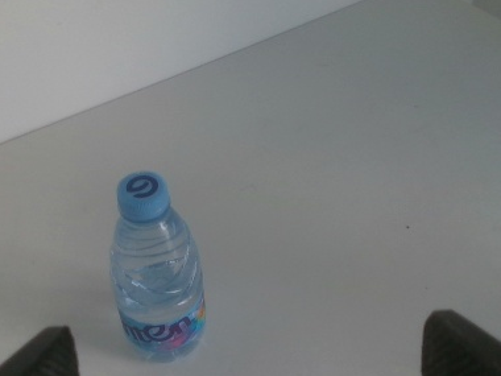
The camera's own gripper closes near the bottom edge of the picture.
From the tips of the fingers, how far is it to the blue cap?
About 26.7 centimeters.
